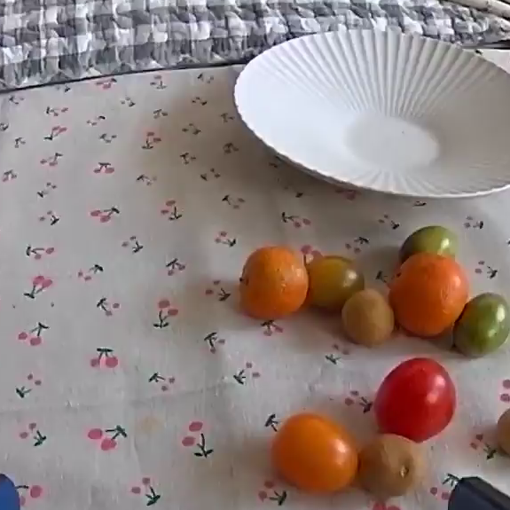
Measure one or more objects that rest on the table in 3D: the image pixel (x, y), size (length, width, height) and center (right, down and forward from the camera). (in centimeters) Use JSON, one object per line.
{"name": "brown longan fruit", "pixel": [390, 465], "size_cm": [2.6, 2.2, 2.0], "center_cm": [5.7, 9.0, 26.2]}
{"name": "orange tomato", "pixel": [310, 451], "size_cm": [3.5, 2.7, 2.4], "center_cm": [2.5, 8.5, 26.4]}
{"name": "red tomato", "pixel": [416, 401], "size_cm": [3.2, 3.0, 3.1], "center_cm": [7.0, 6.7, 27.8]}
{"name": "orange tomato", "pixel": [427, 293], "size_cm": [3.5, 3.3, 3.3], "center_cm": [8.6, 2.3, 32.2]}
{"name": "brown longan fruit", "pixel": [367, 317], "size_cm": [2.4, 1.9, 2.1], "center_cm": [5.6, 3.3, 32.1]}
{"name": "orange tomato", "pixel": [274, 280], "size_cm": [3.0, 2.6, 3.1], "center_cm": [1.0, 1.8, 33.0]}
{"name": "green tomato", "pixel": [333, 279], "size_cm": [2.6, 2.0, 2.0], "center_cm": [4.2, 1.7, 33.8]}

